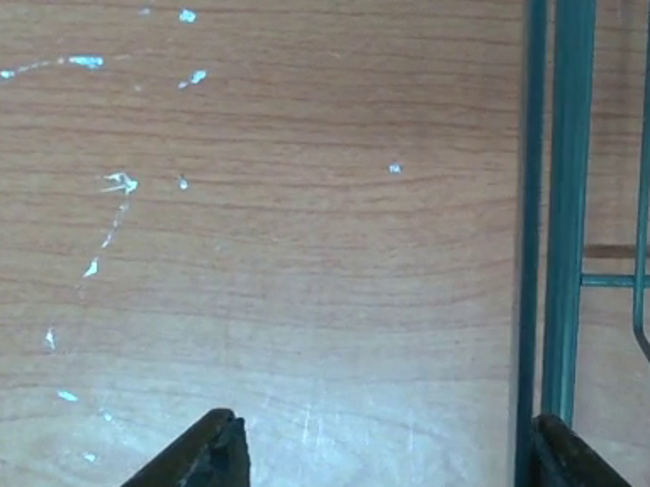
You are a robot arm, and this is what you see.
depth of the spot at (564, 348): 19.0 centimetres
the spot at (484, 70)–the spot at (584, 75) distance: 2.7 centimetres
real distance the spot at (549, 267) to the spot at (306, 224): 7.2 centimetres
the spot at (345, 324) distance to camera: 20.1 centimetres
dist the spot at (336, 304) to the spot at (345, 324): 0.7 centimetres
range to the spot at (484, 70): 18.2 centimetres
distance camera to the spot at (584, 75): 17.6 centimetres
